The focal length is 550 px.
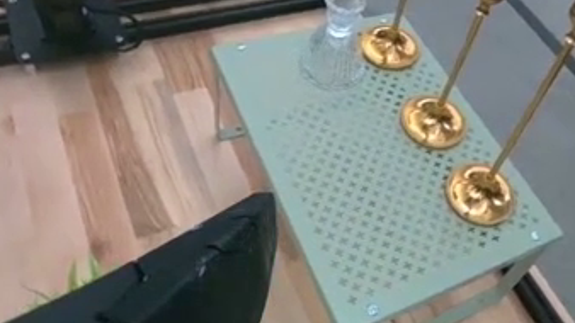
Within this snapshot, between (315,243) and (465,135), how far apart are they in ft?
0.656

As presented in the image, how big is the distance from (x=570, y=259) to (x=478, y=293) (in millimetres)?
1186

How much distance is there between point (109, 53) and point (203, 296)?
0.743 m

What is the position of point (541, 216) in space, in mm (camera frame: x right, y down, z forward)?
(239, 53, 490)

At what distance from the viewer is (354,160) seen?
0.516 m

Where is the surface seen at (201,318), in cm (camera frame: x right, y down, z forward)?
(-1.1, 2.1, 7.8)

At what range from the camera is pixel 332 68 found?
21.98 inches

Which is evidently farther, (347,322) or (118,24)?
(118,24)

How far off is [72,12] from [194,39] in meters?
0.155

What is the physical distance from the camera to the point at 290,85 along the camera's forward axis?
0.562 m

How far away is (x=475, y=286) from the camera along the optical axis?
611 millimetres

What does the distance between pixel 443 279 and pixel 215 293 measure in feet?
1.324

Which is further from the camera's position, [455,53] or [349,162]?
[455,53]

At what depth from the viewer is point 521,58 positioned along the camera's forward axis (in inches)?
82.83

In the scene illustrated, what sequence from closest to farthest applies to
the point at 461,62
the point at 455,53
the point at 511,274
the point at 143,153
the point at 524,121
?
the point at 524,121 → the point at 461,62 → the point at 511,274 → the point at 143,153 → the point at 455,53

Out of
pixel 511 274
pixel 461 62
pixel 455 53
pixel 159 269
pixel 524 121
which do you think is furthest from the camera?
pixel 455 53

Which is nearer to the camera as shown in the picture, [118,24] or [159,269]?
[159,269]

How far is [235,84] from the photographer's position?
1.820 feet

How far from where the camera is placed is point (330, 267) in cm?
45.0

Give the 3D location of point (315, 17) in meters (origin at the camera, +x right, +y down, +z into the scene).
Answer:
(0.045, -0.221, 0.842)

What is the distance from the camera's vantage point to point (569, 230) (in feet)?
5.392

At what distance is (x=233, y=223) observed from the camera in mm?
92

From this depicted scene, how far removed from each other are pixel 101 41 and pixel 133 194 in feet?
0.737
